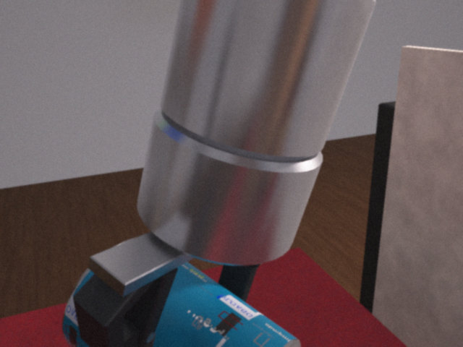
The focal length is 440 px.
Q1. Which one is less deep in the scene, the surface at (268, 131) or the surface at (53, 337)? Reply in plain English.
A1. Pretty sure it's the surface at (268, 131).

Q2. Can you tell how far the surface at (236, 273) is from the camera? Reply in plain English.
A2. Approximately 251 millimetres.

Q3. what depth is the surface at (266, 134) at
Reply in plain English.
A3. Approximately 150 millimetres.

